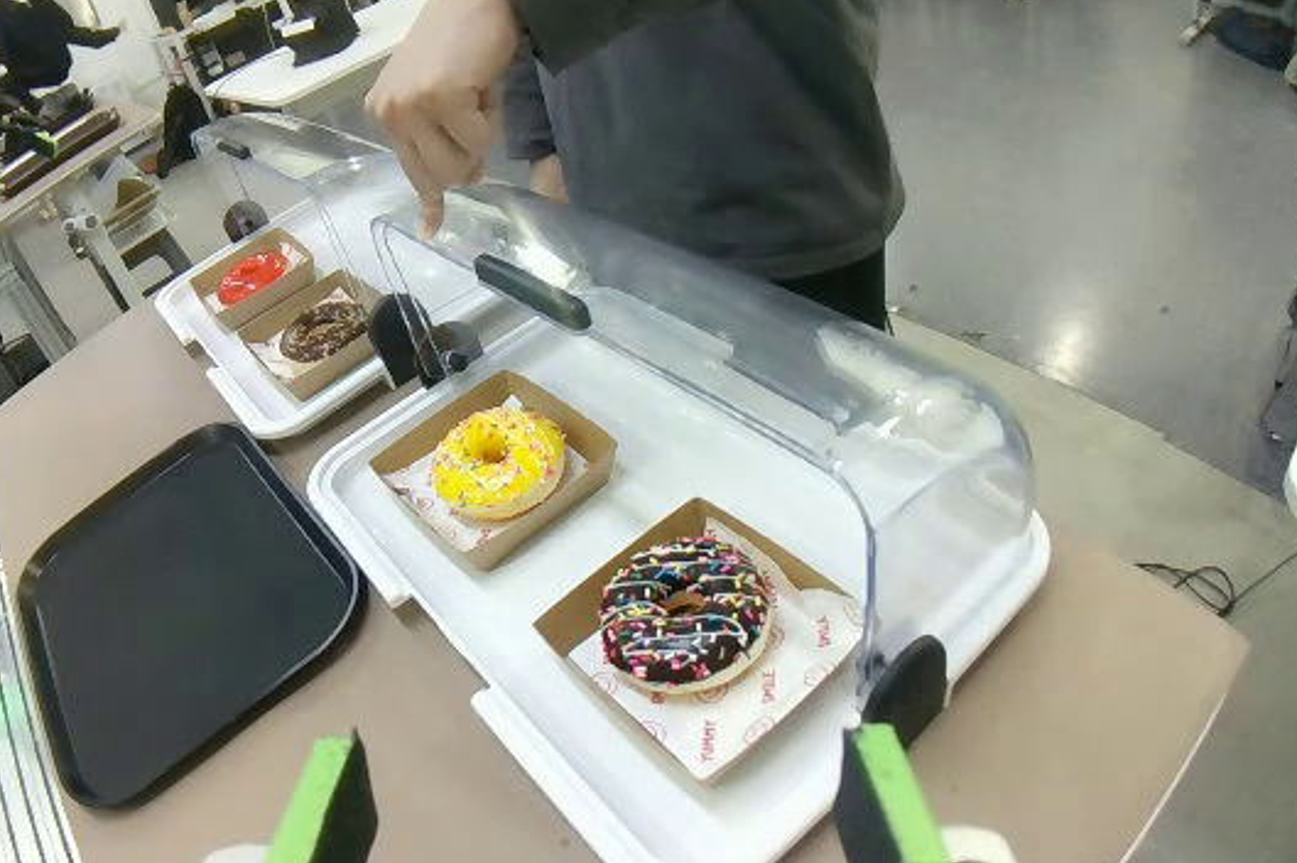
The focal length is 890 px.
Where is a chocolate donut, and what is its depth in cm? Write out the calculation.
Location: (685, 611)
Edges: (601, 614), (768, 614)
Size in pixels = 768 - 601 = 167 px
Real size ≈ 8.9 cm
Depth = focal length × real size / size in pixels = 890 × 8.9 / 167 = 47.4 cm
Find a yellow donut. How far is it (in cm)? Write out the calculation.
Location: (501, 459)
Edges: (435, 464), (565, 464)
Size in pixels = 565 - 435 = 130 px
Real size ≈ 9.0 cm
Depth = focal length × real size / size in pixels = 890 × 9.0 / 130 = 61.6 cm
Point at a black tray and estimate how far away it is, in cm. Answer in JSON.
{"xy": [180, 604], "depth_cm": 63.0}
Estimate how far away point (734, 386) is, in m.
0.342
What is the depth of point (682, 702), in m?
0.449
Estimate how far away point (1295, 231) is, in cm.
172.4
